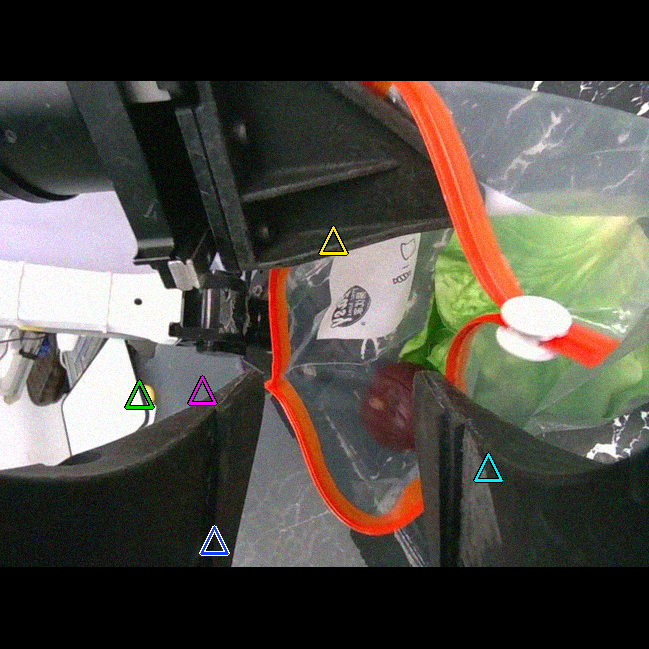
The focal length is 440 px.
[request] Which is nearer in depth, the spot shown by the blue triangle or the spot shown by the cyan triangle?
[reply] The spot shown by the cyan triangle.
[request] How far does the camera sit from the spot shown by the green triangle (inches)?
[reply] About 30.6 in.
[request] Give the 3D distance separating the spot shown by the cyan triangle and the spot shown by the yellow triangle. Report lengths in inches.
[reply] About 3.6 in.
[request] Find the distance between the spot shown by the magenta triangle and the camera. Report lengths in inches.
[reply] About 26.2 in.
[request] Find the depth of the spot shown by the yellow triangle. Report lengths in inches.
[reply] About 5.6 in.
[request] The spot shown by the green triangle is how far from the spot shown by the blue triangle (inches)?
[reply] About 29.4 in.
